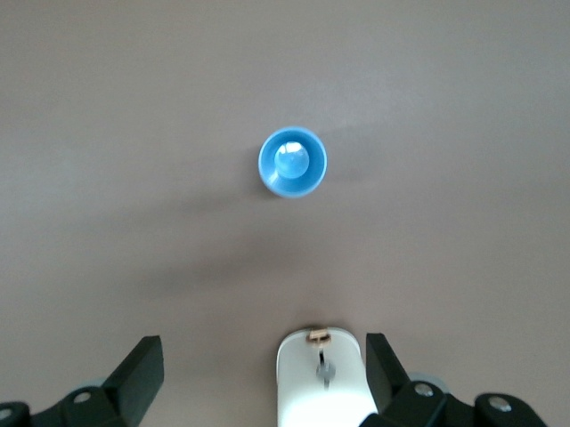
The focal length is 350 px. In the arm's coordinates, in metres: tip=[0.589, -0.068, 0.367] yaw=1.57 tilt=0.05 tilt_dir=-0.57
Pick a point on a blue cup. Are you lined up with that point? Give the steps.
Blue cup: pixel (291, 155)
Where the gripper would land: (284, 214)
Error right in the image ≈ 0.011 m
Error up in the image ≈ 0.090 m
Image right, in the arm's axes = (cos(yaw), sin(yaw)) = (cos(1.57), sin(1.57)) = (0.001, 1.000)
Image up, in the arm's axes = (-sin(yaw), cos(yaw)) = (-1.000, 0.001)
Move = error right × image right + error up × image up = 0.011 × (0.001, 1.000) + 0.090 × (-1.000, 0.001) = (-0.090, 0.011) m
Goal = tip + move = (0.589, -0.068) + (-0.090, 0.011) = (0.499, -0.057) m
Length of the move = √((-0.090)² + 0.011²) = 0.091 m
Lined up (within 0.02 m)? 0.091 ≥ 0.02, so no
